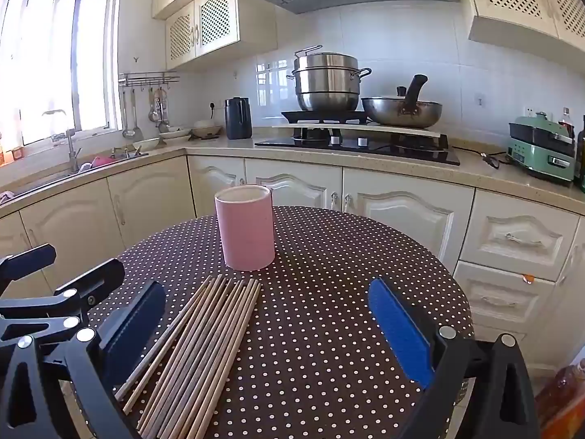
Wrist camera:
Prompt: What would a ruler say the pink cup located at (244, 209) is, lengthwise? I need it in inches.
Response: Around 5.3 in.

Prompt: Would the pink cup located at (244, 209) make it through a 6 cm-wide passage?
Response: No.

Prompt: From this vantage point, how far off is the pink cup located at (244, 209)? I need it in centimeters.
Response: Around 33.6 cm.

